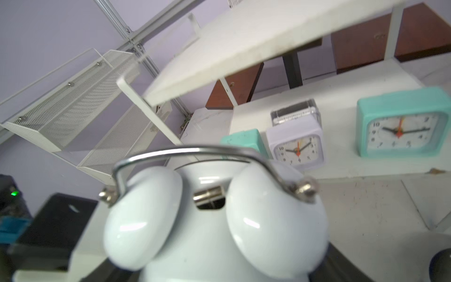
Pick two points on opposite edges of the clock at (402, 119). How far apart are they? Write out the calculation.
Physical size ≈ 6.6 cm
Edge pixels: (402, 91), (404, 156)
Apparent size = √((404 - 402)² + (156 - 91)²) = 65 px
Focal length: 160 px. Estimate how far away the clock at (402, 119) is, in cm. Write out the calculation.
Depth = focal length · physical size / apparent size = 160 · 6.6 / 65 = 16.2 cm
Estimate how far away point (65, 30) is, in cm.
48.5
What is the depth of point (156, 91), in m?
0.150
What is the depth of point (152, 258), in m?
0.061
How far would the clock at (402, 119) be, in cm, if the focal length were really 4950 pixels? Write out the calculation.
Depth = focal length · physical size / apparent size = 4950 · 6.6 / 65 = 502.6 cm
